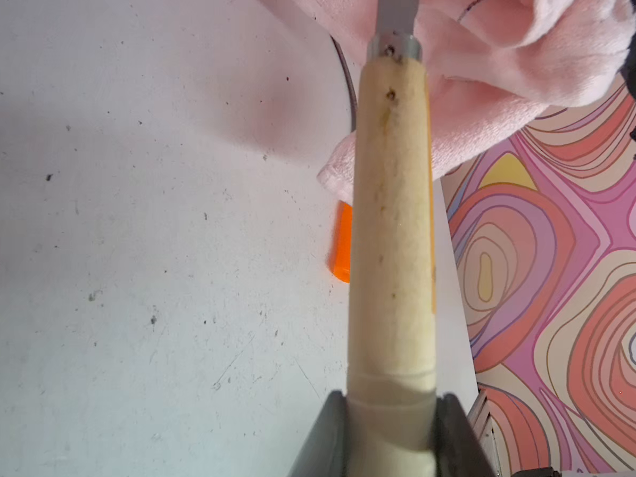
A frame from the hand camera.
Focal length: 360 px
| depth to the point at column 63, row 335 (centimetres) | 18.4 |
| extra depth of the point at column 141, row 328 over the point at column 592, row 67 (centimetres) | 5.3 |
| the point at column 80, row 71 z distance from camera (centimetres) | 20.4 |
| estimated 3D distance, the point at column 63, row 335 to the point at column 56, row 474 (centimetres) | 5.1 |
| the point at column 205, row 462 or the point at column 604, row 327 farther away | point at column 604, row 327 |
